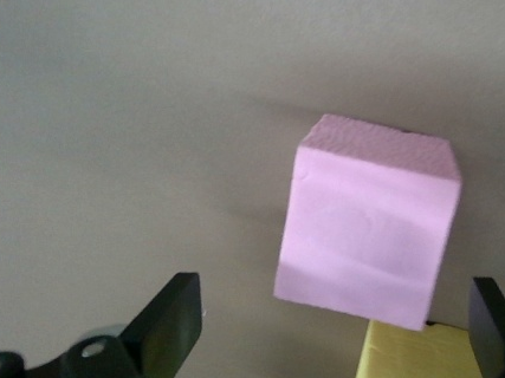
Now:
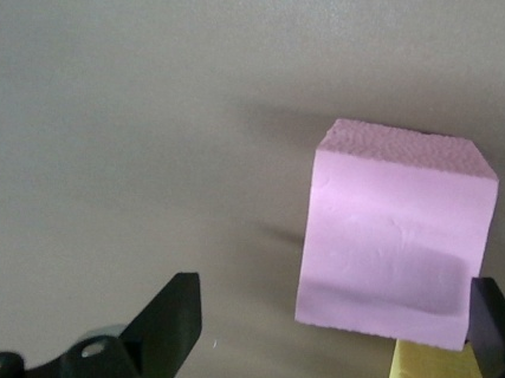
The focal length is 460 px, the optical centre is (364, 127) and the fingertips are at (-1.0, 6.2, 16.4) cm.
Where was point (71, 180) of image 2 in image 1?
[77, 157]
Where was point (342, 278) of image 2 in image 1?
[317, 261]
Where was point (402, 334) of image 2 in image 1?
[370, 314]
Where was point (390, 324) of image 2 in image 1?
[359, 304]
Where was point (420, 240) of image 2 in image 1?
[388, 231]
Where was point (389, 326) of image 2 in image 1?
[358, 306]
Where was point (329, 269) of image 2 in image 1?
[305, 253]
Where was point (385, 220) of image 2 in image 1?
[358, 212]
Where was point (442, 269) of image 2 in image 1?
[407, 258]
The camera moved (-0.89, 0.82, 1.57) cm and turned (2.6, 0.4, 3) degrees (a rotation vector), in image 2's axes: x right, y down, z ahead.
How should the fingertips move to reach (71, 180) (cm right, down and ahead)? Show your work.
Same point in image 1: (77, 157)
Lens distortion: small
With the camera's turn undone = (77, 157) rotated by (-2.6, -0.4, -3) degrees = (74, 193)
Disparity in y = 193 - 180 = 13 px
Pixels from centre = 193 - 127 = 66 px
Depth = (focal length * move down - pixels from centre * move ahead) / disparity = (460 * 0.82 - 66 * 1.57) / 13 = (377.2 - 103.62) / 13 = 273.58 / 13 = 21.0 cm
Right of the camera = (x - centre x) * depth / focal length = (71 - 364) * 21.0 / 460 = -13.4 cm
Down from the camera = (y - centre y) * depth / focal length = (180 - 127) * 21.0 / 460 = 2.4 cm
From the fingertips = (right, down, depth) - fingertips = (-13.4, 2.4, 21.0) - (-1.0, 6.2, 16.4) = (-12.4, -3.8, 4.6) cm
Between the fingers? no
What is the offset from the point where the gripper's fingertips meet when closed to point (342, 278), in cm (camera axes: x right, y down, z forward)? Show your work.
Same point in image 1: (317, 261)
Lens distortion: small
With the camera's turn undone = (317, 261) rotated by (-2.6, -0.4, -3) degrees = (321, 286)
Disparity in x = 321 - 342 = -21 px
Pixels from centre = 321 - 364 = -43 px
Depth = (focal length * move right - pixels from centre * move ahead) / disparity = (460 * (-0.89) - (-43) * 1.57) / (-21) = (-409.4 - (-67.51)) / (-21) = -341.89 / (-21) = 16.3 cm
Right of the camera = (x - centre x) * depth / focal length = (342 - 364) * 16.3 / 460 = -0.8 cm
Down from the camera = (y - centre y) * depth / focal length = (278 - 127) * 16.3 / 460 = 5.4 cm
From the fingertips = (right, down, depth) - fingertips = (-0.8, 5.4, 16.3) - (-1.0, 6.2, 16.4) = (0.2, -0.8, -0.1) cm
Between the fingers? yes
